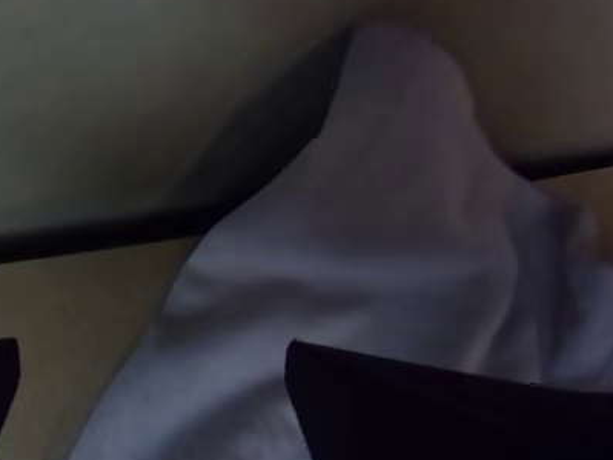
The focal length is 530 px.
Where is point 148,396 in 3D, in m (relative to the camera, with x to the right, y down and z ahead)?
(-0.046, 0.051, 0.152)

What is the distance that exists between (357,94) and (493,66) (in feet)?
0.216

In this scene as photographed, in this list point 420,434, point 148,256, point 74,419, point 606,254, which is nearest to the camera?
point 420,434

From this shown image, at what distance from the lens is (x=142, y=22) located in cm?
11.9

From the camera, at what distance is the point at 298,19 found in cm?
13.6

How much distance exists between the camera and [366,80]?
0.500ft

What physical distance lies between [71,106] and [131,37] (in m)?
0.029

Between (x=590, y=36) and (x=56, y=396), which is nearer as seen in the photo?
(x=56, y=396)

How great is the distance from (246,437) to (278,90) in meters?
0.107

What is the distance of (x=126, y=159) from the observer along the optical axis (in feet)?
0.532

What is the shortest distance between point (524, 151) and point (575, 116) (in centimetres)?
3.3

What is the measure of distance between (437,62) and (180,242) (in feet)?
0.347

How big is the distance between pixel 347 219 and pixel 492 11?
0.274ft

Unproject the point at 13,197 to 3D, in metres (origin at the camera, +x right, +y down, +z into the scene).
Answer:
(-0.097, -0.011, 0.158)

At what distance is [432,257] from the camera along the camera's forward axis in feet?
0.551

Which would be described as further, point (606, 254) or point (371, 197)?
point (606, 254)

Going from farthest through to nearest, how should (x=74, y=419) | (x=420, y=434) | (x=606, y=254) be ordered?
1. (x=606, y=254)
2. (x=74, y=419)
3. (x=420, y=434)

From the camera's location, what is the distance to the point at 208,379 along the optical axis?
6.12 inches

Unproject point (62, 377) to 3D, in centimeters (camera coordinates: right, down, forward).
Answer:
(-7.5, 4.8, 15.0)

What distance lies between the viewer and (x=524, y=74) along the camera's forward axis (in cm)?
19.2

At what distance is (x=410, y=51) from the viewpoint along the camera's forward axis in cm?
15.3

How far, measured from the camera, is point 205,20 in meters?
0.126

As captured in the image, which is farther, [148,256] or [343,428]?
[148,256]
